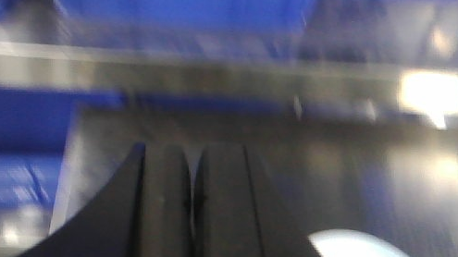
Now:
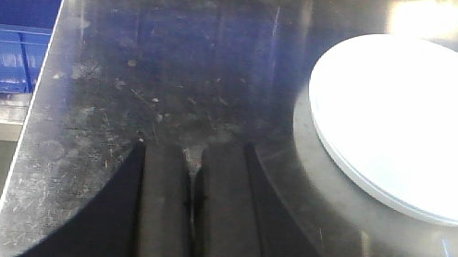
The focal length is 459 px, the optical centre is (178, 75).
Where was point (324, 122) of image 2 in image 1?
out of view
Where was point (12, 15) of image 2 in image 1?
[23, 117]
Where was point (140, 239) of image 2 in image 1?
on the gripper
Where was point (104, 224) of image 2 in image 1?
on the gripper
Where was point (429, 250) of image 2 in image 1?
out of view
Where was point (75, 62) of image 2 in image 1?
out of view
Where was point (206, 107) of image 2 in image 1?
out of view
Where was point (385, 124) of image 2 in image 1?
out of view
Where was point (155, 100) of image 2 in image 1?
out of view
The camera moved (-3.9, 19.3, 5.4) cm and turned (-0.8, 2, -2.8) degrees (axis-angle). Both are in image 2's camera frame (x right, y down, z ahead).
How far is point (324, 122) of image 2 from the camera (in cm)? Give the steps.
Same point in image 1: out of view, so can't triangulate
Depth by eye ~ 35.4 cm
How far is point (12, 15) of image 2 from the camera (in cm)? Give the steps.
Same point in image 1: (23, 117)
Lens distortion: small
With the camera's turn undone = (23, 117) rotated by (0.8, -2, 2.8) degrees = (3, 103)
Parallax in y = 103 - 15 = 88 px
Pixels from centre = 103 - 75 = 28 px
Depth = (focal length * move down - pixels from centre * move ahead) / parallax = (459 * 19.3 - 28 * 5.4) / 88 = (8858.7 - 151.2) / 88 = 8707.5 / 88 = 98.9 cm
